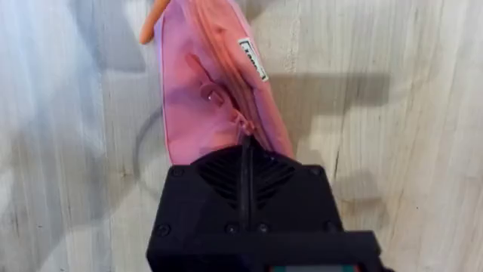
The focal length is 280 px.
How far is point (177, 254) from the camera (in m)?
0.12
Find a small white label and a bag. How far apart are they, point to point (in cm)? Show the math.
Small white label: at (245, 44), depth ≈ 18.6 cm
Bag: at (219, 103), depth ≈ 19.0 cm
Offset across the image ≈ 4.3 cm
Depth offset = 19.0 - 18.6 = 0.4 cm
Straight-line distance = sqrt(offset across the image^2 + depth offset^2) = sqrt(4.3^2 + 0.4^2) = 4.3 cm
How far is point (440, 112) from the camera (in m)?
0.25
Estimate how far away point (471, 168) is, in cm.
25.9
